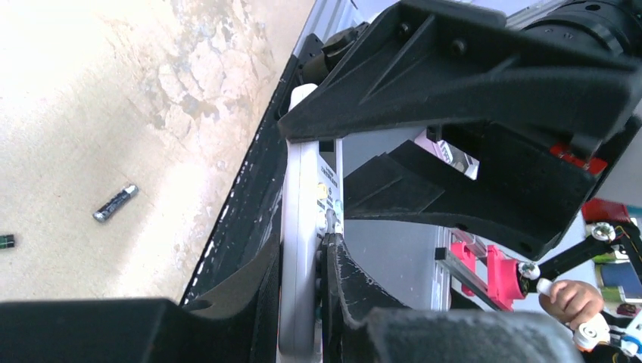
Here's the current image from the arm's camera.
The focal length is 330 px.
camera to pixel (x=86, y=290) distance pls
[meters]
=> I'd say 0.266 m.
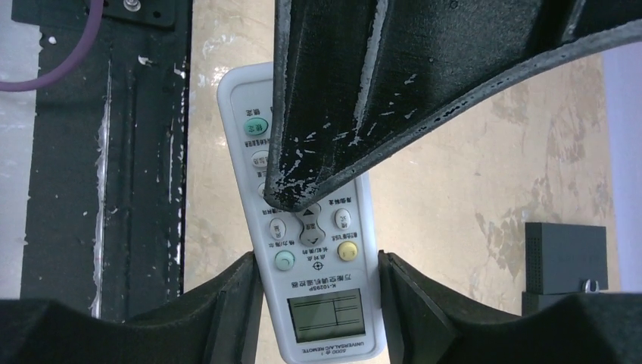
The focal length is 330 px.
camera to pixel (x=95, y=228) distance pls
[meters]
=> I'd say 0.269 m.
